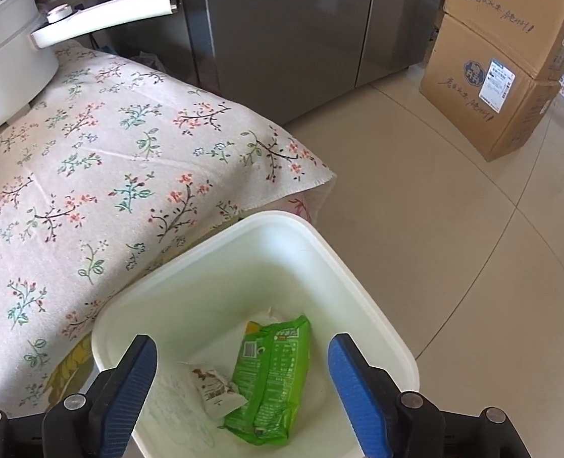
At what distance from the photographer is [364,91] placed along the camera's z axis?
2.740 ft

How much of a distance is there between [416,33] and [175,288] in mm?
985

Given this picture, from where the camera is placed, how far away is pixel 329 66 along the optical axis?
0.62m

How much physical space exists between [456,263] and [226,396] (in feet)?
1.67

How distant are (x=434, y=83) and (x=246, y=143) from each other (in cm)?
82.0

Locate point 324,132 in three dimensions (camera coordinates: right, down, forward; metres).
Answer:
(0.107, -0.233, 0.725)

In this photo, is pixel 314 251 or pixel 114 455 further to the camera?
pixel 314 251

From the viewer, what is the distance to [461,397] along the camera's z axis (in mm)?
441

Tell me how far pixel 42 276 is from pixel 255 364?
1.021 ft

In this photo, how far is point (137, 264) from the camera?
218 mm

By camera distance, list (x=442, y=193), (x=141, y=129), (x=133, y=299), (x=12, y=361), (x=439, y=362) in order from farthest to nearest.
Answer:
(x=442, y=193) > (x=439, y=362) > (x=141, y=129) > (x=133, y=299) > (x=12, y=361)

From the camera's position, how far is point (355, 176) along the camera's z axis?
26.10 inches

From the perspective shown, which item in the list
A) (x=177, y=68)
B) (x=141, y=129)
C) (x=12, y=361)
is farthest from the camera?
(x=177, y=68)

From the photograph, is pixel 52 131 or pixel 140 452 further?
pixel 140 452

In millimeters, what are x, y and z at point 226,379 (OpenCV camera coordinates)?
(-80, 227, 426)

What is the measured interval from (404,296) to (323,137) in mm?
404

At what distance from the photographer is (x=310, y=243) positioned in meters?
0.28

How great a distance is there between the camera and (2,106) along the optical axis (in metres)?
0.27

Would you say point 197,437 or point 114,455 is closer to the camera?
point 114,455

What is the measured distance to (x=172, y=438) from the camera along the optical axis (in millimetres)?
226

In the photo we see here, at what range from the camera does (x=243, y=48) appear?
435 mm

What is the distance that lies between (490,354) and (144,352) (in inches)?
25.16

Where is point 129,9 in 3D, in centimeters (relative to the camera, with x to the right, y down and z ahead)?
(-17.3, -27.9, 27.8)
